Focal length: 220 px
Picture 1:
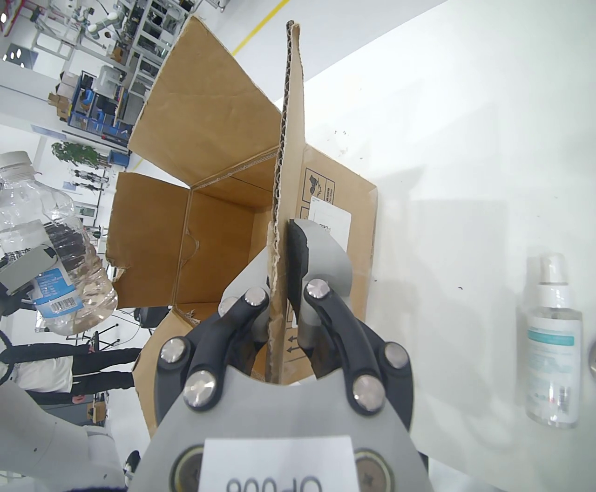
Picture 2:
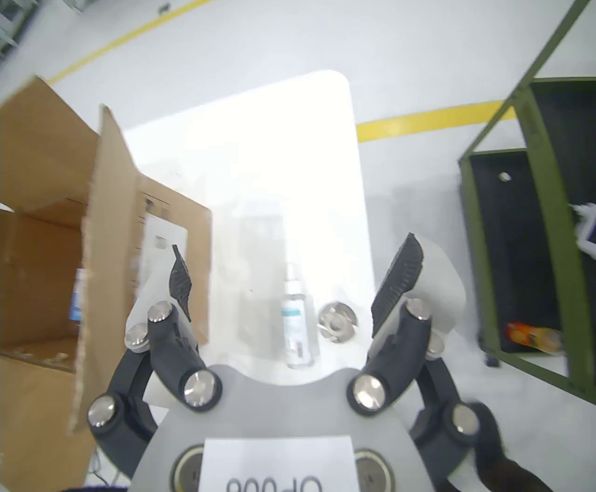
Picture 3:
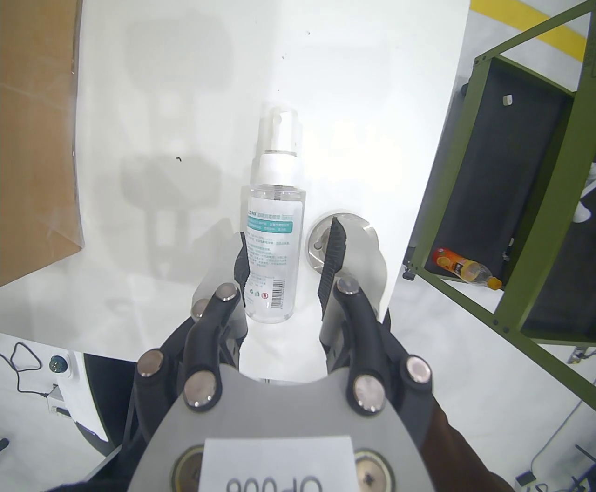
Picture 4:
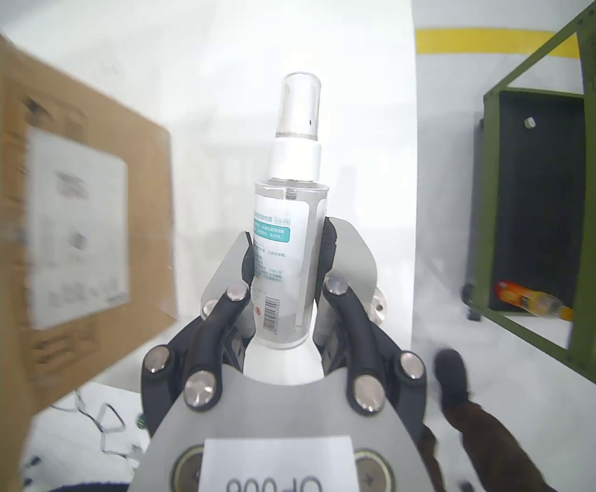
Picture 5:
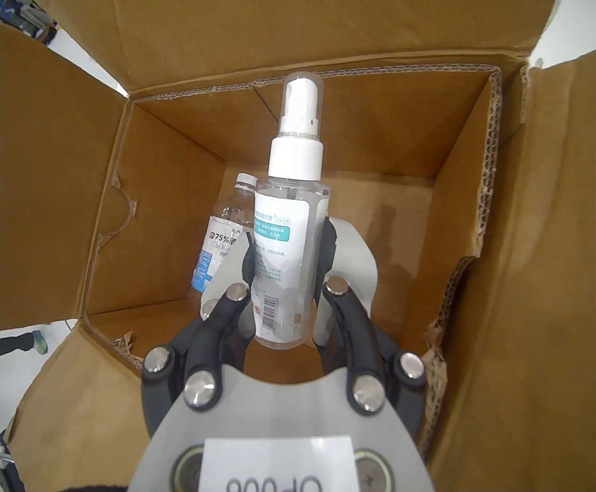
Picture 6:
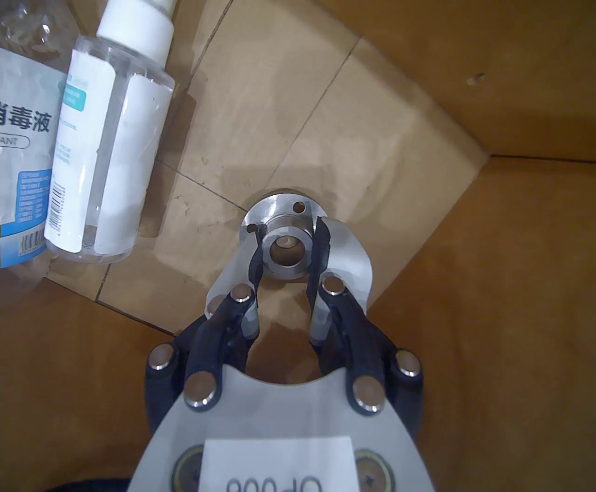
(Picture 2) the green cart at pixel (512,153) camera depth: 0.71 m.
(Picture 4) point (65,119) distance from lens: 0.14 m.
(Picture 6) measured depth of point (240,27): 0.10 m.
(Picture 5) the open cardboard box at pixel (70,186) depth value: 0.19 m.
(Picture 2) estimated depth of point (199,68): 1.42 m.
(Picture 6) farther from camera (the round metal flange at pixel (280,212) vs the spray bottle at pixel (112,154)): The round metal flange.
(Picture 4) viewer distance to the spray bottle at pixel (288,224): 0.10 m.
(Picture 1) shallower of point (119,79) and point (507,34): Point (507,34).
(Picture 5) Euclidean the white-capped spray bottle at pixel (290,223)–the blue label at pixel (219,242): 0.19 m.
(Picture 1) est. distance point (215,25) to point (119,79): 2.71 m.
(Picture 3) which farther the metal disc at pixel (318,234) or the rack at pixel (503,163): The rack.
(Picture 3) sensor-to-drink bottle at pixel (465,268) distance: 0.61 m.
